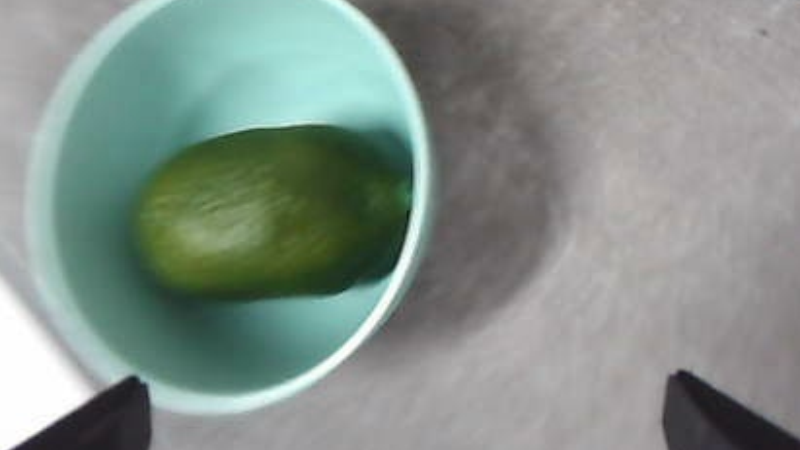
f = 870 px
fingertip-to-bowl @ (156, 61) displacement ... Left by 7.7 centimeters, up by 1.2 centimeters, forward by 16.2 centimeters.
